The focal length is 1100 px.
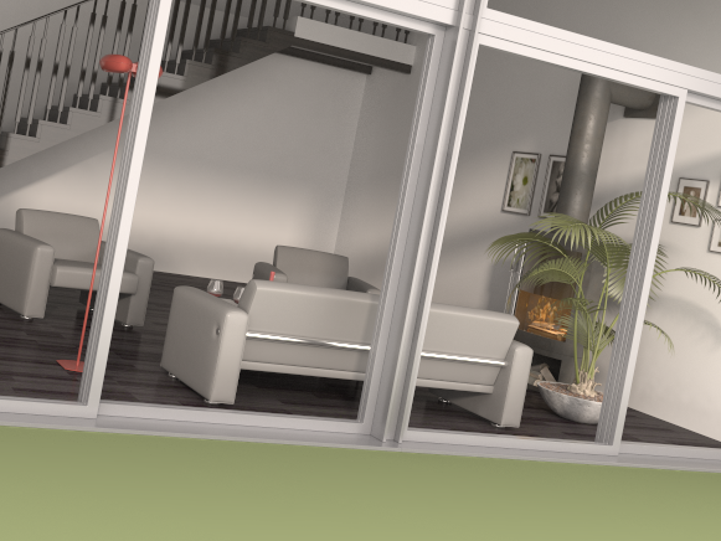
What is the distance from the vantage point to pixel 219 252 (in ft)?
41.2

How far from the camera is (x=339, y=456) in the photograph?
5425mm

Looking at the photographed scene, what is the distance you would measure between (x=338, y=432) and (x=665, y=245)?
3.98 meters

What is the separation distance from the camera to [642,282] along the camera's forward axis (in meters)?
6.64

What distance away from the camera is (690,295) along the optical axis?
851cm

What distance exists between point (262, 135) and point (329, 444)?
750 centimetres

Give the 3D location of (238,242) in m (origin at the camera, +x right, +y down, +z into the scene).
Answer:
(-1.41, -0.32, 12.66)

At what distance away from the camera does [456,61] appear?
5697mm

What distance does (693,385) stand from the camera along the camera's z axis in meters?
8.39

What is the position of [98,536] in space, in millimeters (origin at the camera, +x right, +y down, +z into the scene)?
(-869, 882, 3653)

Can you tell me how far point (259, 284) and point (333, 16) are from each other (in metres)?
8.63

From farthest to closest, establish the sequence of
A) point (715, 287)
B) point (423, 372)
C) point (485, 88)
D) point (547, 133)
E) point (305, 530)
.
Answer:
point (485, 88), point (547, 133), point (715, 287), point (423, 372), point (305, 530)

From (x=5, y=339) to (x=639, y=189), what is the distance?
517cm

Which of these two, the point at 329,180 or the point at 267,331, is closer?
the point at 267,331

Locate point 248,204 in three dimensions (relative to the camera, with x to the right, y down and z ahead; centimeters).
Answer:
(-129, -77, 1264)

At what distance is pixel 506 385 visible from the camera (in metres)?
6.87

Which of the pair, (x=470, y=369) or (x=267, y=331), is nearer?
(x=267, y=331)

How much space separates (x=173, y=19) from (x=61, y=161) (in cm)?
200

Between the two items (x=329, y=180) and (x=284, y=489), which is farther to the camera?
(x=329, y=180)

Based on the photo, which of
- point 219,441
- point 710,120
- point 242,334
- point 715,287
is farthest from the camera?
point 710,120

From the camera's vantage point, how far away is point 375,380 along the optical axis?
19.4 feet

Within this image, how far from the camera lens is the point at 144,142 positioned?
4996mm

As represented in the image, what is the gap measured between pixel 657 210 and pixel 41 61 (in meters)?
6.25
